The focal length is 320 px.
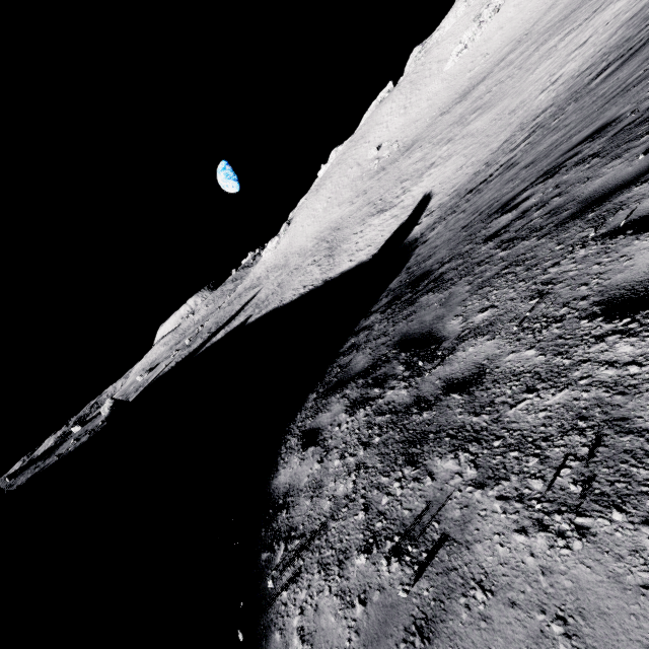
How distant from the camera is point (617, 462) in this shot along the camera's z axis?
60.5 inches

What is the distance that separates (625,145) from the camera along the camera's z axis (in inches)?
174

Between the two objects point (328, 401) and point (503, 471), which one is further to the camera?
point (328, 401)

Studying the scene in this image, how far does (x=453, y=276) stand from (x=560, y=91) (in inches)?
780

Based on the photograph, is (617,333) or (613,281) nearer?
(617,333)

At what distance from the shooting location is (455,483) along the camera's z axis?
2096 millimetres

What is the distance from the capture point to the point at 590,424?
1770 millimetres

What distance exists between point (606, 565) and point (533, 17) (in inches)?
2555

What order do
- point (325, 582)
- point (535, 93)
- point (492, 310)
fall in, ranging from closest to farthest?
point (325, 582)
point (492, 310)
point (535, 93)

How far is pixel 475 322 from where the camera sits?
3.53m

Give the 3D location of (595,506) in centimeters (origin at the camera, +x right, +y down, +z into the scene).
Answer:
(122, 82, 146)

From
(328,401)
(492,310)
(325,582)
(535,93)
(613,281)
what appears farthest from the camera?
(535,93)

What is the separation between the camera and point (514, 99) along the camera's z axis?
2675 centimetres

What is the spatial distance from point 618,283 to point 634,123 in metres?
4.50

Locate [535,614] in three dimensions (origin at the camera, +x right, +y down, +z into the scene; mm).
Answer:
(857, 1174, 1315)

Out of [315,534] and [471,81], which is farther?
[471,81]

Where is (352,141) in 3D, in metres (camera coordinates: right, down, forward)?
(6.63, -43.50, 77.12)

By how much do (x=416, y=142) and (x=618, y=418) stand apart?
5817cm

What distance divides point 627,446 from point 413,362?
238 cm

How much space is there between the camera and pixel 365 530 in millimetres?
2324

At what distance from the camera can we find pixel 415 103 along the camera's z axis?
202 feet

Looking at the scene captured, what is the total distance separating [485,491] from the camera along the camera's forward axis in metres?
1.90

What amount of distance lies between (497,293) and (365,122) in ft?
290
